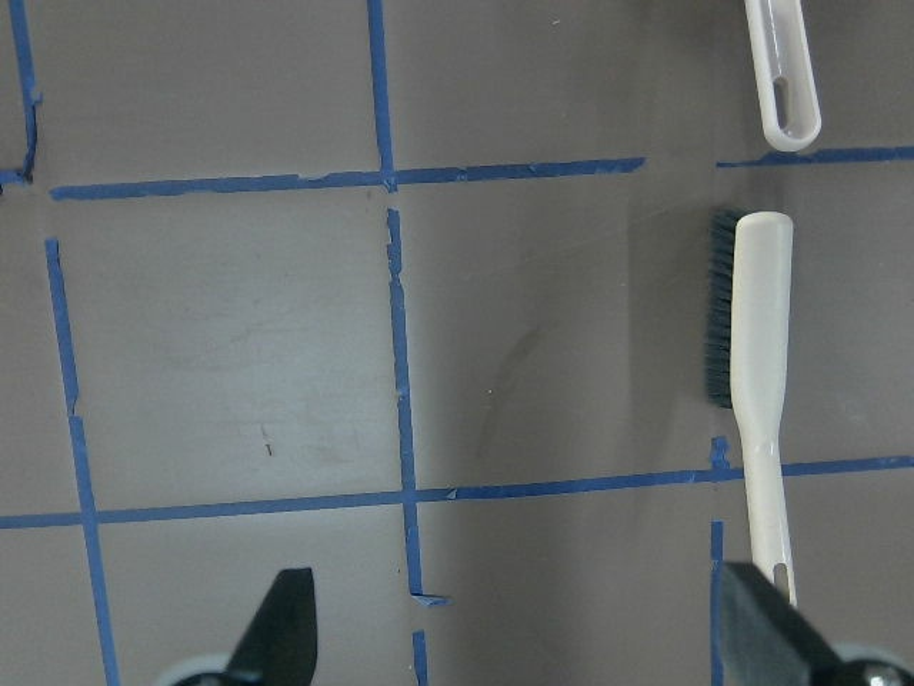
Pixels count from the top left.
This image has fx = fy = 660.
Query: quick check: the brush seen at (x=750, y=243) left or right of the tool tip
Result: right
Query: How far ahead of your fingertips is the brush seen at (x=750, y=243), counting only the way the gripper faces (inches)? Number only.
Result: 11.6
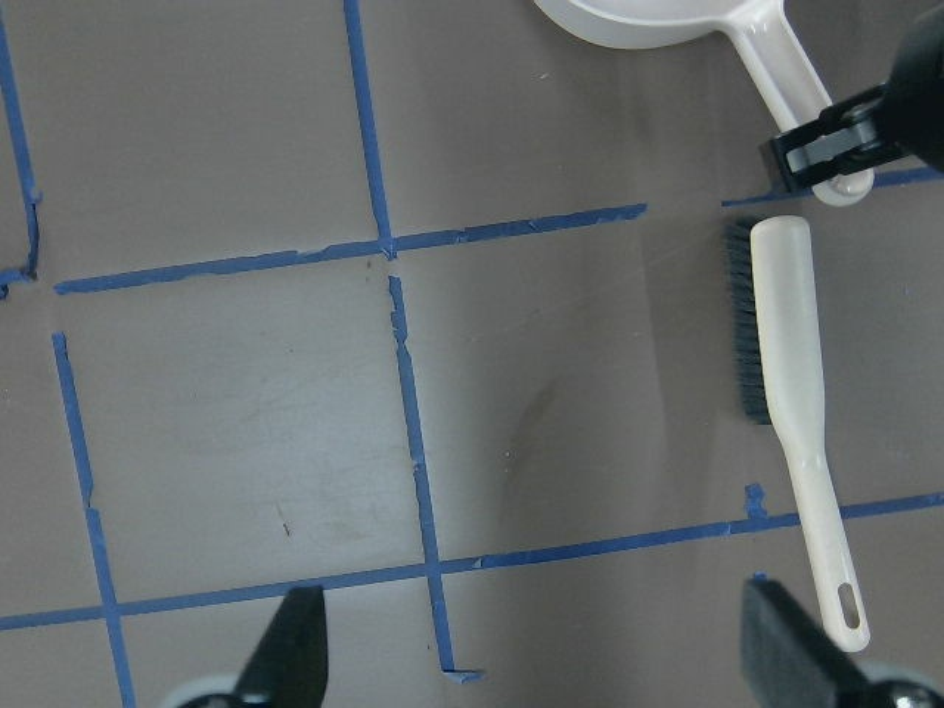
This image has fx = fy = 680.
Query: quick check: the brush left or right of the tool tip
Result: right
Query: How far ahead of your fingertips is the brush, counting only the way the gripper faces (inches)? Number only.
Result: 11.4
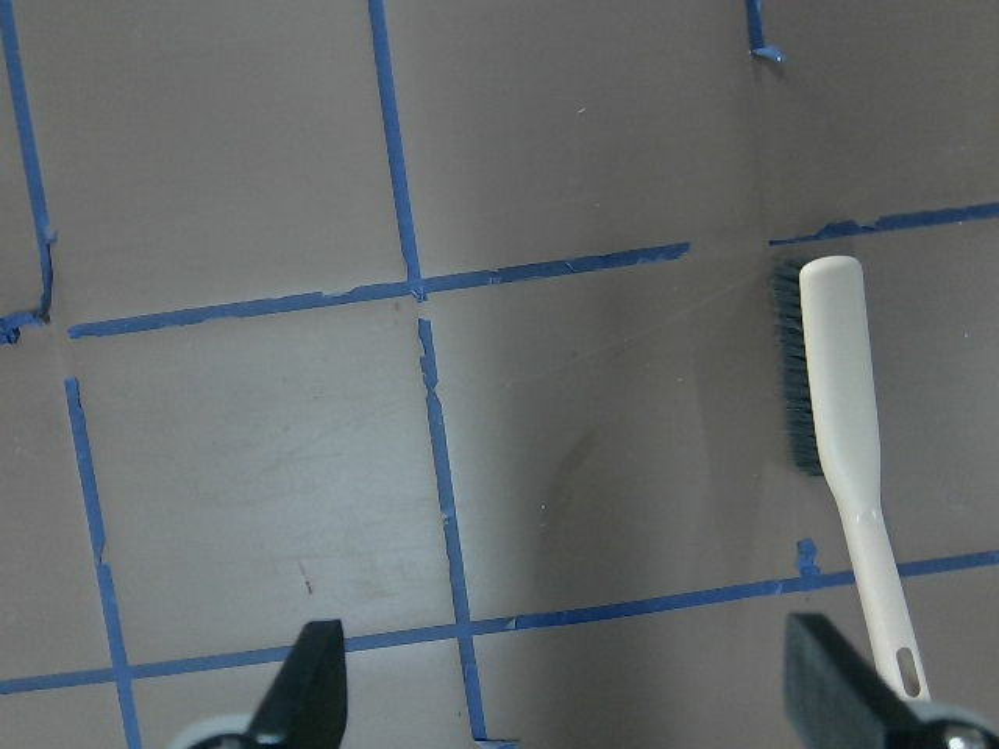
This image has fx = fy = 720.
Query: quick check: the brush left or right of the tool tip
Result: right
Query: How far ahead of your fingertips is the brush, counting only the way the gripper faces (inches)? Number only.
Result: 11.3
